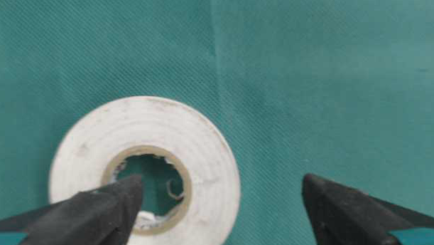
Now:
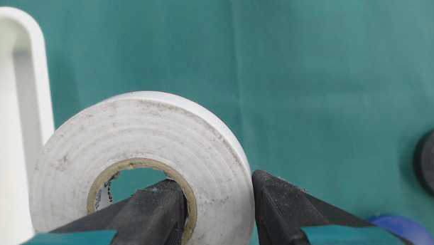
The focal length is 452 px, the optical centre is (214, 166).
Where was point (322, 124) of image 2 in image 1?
[381, 100]
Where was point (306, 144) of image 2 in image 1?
[349, 142]
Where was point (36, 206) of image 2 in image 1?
moved
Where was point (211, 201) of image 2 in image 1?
moved
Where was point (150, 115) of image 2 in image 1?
moved
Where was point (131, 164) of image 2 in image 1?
moved
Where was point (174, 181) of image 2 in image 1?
moved
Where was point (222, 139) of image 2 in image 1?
moved
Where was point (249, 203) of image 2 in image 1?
moved
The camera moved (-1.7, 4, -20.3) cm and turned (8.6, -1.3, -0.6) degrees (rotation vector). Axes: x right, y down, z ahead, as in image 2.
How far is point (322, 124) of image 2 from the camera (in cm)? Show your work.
Same point in image 1: (381, 100)
Lens distortion: small
Without the rotation = (381, 100) rotated by (-8.6, 1.3, 0.6) degrees = (391, 170)
Shift in x = 391 − 322 = 69 px
Pixels from centre = 391 − 214 = 177 px
Depth = (focal length × move right − pixels from centre × move ahead) ÷ shift = (452 × (-1.7) − 177 × (-20.3)) ÷ 69 = (-768.4 − (-3593.1)) ÷ 69 = 2824.7 ÷ 69 = 40.9 cm
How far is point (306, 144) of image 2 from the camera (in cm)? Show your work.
Same point in image 1: (349, 142)
Lens distortion: small
Without the rotation = (349, 142) rotated by (-8.6, 1.3, 0.6) degrees = (361, 212)
Shift in y = 212 − 144 = 68 px
Pixels from centre = 212 − 166 = 46 px
Depth = (focal length × move down − pixels from centre × move ahead) ÷ shift = (452 × 4 − 46 × (-20.3)) ÷ 68 = (1808 − (-933.8)) ÷ 68 = 2741.8 ÷ 68 = 40.3 cm
